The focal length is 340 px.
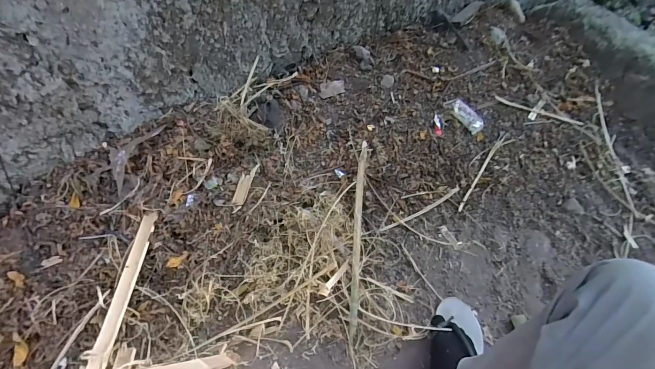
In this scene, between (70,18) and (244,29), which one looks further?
(244,29)

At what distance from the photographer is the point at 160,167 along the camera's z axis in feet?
2.738

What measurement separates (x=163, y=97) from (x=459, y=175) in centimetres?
80.5

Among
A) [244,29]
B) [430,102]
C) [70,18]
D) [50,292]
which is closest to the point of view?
[70,18]

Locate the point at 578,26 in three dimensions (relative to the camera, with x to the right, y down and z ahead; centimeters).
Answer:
(91.9, -57.6, 125.7)

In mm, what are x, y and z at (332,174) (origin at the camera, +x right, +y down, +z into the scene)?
(14, -27, 908)

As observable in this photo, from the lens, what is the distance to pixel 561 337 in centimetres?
37.4

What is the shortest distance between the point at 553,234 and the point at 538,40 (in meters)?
0.755

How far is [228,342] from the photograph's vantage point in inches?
28.77

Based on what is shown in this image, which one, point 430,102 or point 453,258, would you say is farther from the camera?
point 430,102

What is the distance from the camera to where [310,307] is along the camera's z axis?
0.761 m

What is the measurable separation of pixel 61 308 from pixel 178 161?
0.385 m

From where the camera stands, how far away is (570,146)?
1044mm

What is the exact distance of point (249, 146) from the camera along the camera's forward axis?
864 mm

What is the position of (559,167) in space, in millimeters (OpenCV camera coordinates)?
(675, -50, 1001)

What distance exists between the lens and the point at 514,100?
1.097 m

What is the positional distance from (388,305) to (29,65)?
0.859 m

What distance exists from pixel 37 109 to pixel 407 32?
3.405 ft

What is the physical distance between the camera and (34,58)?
0.654 m

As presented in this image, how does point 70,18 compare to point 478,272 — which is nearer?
point 70,18

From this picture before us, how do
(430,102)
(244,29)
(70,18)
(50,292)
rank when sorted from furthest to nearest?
(430,102), (244,29), (50,292), (70,18)

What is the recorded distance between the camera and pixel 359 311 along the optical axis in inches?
30.03

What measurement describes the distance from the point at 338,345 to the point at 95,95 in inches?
30.16
